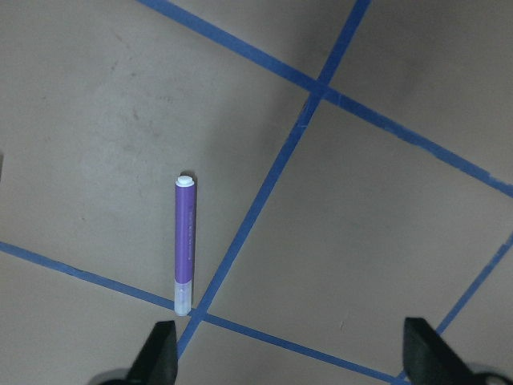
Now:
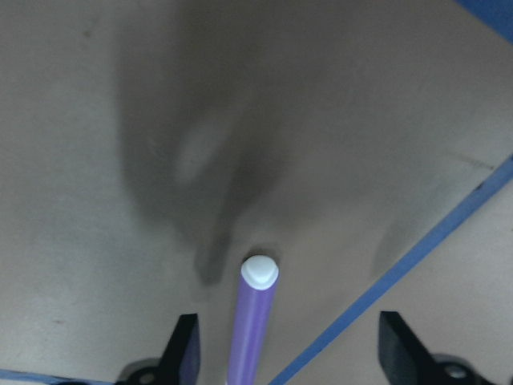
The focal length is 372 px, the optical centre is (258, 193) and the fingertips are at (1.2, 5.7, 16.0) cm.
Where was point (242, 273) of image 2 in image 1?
[176, 182]
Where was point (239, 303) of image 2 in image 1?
[177, 195]
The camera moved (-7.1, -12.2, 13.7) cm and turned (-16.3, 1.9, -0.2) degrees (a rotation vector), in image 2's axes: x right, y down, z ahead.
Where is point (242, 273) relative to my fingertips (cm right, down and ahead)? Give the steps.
Match in image 1: (176, 182)
Lens distortion: small
Without the rotation = (176, 182) rotated by (16.3, -1.9, 0.2) degrees = (159, 71)
Disparity in y = 71 − 273 = -202 px
Pixels from centre = 71 − 193 = -122 px
Depth = (focal length × move down − pixels from centre × move ahead) ÷ disparity = (372 × (-12.2) − (-122) × 13.7) ÷ (-202) = (-4538.4 − (-1671.4)) ÷ (-202) = -2867 ÷ (-202) = 14.2 cm
Right of the camera = (x − centre x) × depth ÷ focal length = (242 − 258) × 14.2 ÷ 372 = -0.6 cm
Down from the camera = (y − centre y) × depth ÷ focal length = (273 − 193) × 14.2 ÷ 372 = 3.1 cm
From the fingertips = (right, down, depth) − fingertips = (-0.6, 3.1, 14.2) − (1.2, 5.7, 16.0) = (-1.8, -2.6, -1.8) cm
Between the fingers? no
